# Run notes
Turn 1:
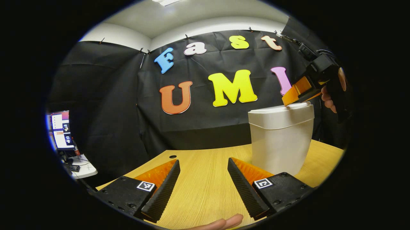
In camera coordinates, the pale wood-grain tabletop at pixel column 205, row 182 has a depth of 12.4 inches.
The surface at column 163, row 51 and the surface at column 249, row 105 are 41.0 inches apart.
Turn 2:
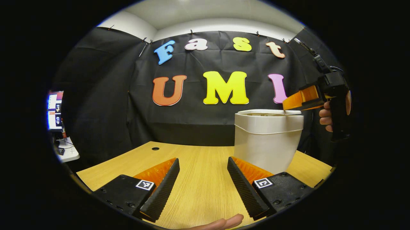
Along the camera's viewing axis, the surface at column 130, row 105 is 29.1 inches out.
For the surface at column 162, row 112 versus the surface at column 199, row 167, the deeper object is the surface at column 162, row 112.
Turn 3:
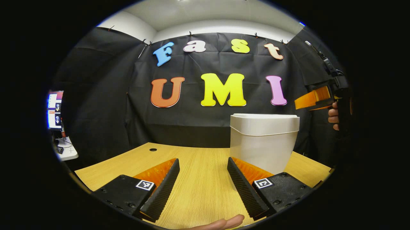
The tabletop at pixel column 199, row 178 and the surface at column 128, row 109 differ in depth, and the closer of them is the tabletop at pixel column 199, row 178.
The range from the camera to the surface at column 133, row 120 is 29.9 inches.
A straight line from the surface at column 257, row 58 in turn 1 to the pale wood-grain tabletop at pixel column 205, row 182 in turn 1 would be 40.9 inches long.
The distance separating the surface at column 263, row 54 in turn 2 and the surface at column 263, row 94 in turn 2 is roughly 19.3 inches.
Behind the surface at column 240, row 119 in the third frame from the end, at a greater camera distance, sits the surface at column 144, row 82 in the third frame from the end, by 5.2 inches.
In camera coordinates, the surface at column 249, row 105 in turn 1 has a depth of 26.7 inches.
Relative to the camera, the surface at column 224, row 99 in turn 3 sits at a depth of 28.3 inches.
